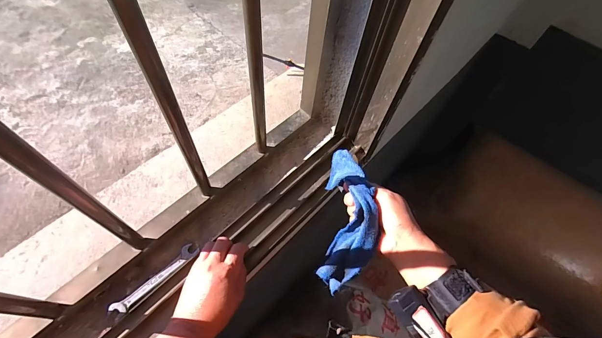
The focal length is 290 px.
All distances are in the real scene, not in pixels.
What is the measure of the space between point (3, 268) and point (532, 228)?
7.312 ft

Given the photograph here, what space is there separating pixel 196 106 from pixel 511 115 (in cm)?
221.7

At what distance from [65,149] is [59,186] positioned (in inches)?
93.82

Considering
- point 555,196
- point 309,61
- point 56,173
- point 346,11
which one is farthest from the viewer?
point 555,196

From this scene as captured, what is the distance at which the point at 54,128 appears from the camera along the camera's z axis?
7.190ft

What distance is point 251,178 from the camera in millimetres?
534

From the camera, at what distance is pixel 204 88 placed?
248.4 centimetres

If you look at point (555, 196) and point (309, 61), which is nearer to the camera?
point (309, 61)

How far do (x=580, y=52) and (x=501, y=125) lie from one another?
47.8 centimetres

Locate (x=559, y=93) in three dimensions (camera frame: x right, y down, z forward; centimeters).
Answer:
(126.5, -36.9, 138.0)

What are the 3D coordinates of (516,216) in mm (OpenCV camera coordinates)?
(790, 172, 1041)

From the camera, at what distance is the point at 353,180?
1.283ft

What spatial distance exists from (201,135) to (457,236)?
1.568 m

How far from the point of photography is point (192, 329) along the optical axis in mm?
329

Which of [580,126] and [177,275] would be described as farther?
[580,126]

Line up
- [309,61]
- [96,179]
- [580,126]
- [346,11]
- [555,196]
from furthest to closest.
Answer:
[96,179], [580,126], [555,196], [309,61], [346,11]

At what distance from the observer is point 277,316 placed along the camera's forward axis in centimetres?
111.8

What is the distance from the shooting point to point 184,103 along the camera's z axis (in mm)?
2542

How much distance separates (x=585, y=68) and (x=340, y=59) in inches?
54.56

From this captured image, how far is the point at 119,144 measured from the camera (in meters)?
2.117

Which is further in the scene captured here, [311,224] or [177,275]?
[311,224]

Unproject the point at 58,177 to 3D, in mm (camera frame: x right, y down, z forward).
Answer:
(-217, 8, 264)

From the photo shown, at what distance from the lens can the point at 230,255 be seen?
38.4 centimetres
